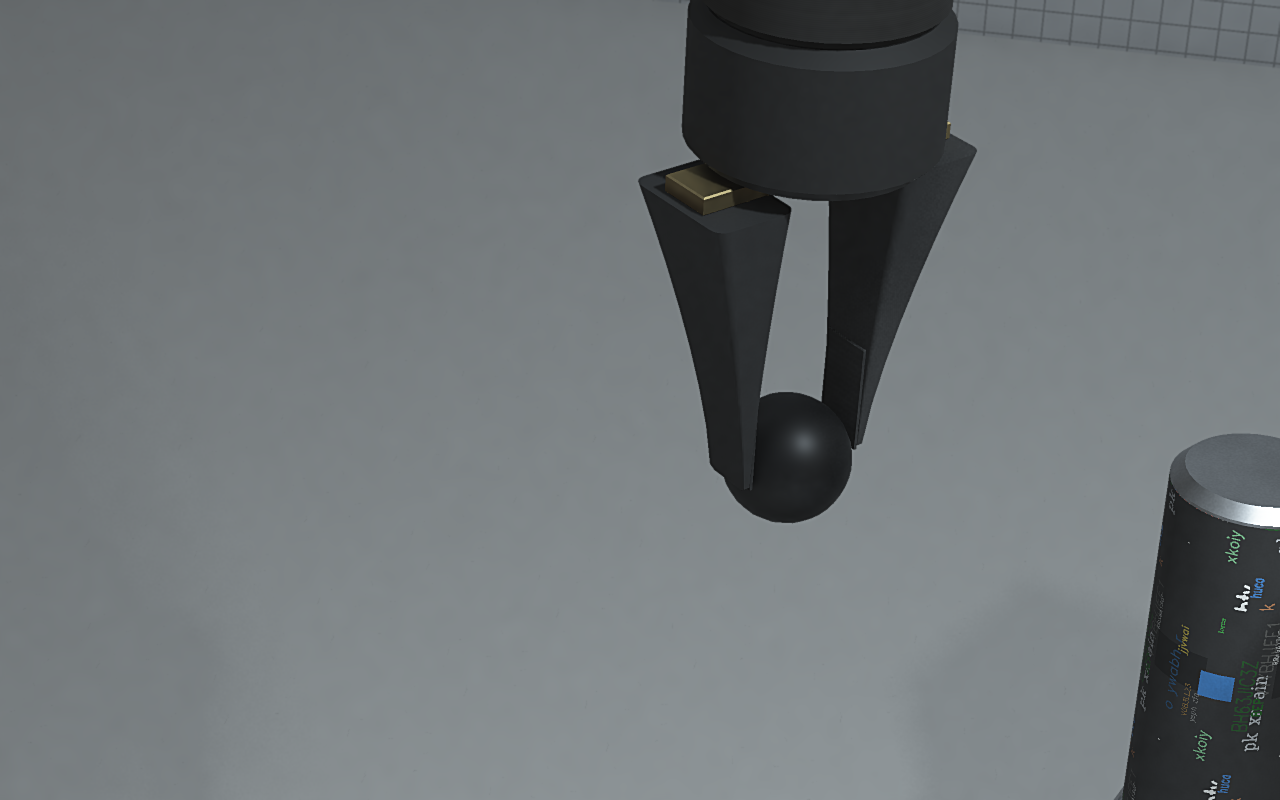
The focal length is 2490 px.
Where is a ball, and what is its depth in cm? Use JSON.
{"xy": [796, 459], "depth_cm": 79.1}
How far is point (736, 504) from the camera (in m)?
2.739
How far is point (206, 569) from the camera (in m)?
2.598
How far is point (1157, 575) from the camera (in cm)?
77.8
